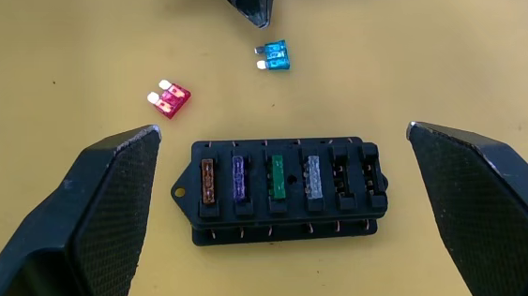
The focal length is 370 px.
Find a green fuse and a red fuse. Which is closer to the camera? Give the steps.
Green fuse: pixel (278, 183), depth ≈ 16.2 cm
Red fuse: pixel (175, 96), depth ≈ 20.4 cm
Compare the depths: 16.2 < 20.4
Closer to the camera: green fuse
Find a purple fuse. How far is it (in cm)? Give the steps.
Position in the image: (236, 161)
Endpoints: (237, 155), (240, 201)
Span in the image = √((240 - 237)² + (201 - 155)²) = 46 px
True span ≈ 2.0 cm
Depth = focal length · true span / span in the image = 370 · 2.0 / 46 = 16.1 cm
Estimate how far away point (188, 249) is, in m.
0.181
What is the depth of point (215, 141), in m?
0.190
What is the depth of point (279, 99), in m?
0.218
